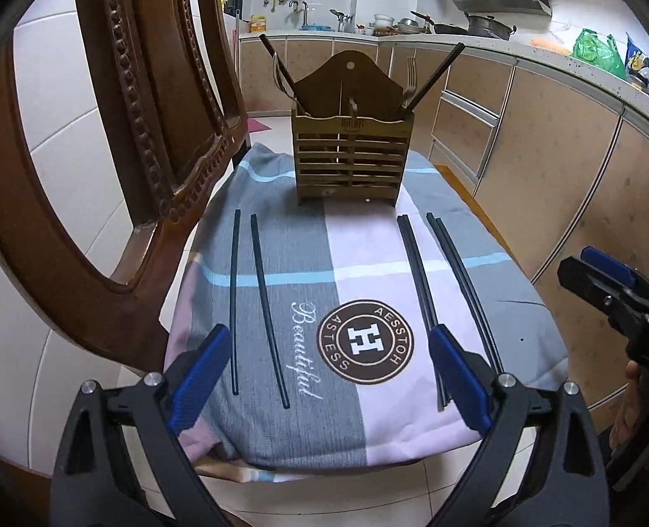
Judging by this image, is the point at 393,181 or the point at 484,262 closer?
the point at 484,262

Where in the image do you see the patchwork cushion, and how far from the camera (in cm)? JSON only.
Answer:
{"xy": [287, 256], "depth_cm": 28.1}

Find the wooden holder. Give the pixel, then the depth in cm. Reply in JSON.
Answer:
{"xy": [349, 155], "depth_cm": 29.1}

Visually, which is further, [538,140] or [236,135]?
[538,140]

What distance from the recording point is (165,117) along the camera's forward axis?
0.540 feet

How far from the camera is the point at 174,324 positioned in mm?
169

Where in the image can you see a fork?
(410, 82)

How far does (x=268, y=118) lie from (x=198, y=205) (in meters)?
2.10

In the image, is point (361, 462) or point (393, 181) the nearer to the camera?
point (361, 462)

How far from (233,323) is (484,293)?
254 millimetres

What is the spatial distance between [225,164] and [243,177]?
72 mm

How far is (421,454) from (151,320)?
0.717ft

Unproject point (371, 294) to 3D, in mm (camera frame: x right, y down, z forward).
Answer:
(46, 30, 247)

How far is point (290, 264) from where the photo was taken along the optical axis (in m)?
0.27

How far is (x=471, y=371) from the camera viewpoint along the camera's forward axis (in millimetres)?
73

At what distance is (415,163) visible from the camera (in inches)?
16.73

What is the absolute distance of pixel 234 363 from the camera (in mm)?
195

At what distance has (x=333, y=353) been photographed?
205mm

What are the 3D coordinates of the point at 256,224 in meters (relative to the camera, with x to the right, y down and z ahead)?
(-0.086, -0.049, 0.317)

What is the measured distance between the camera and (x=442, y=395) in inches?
6.80
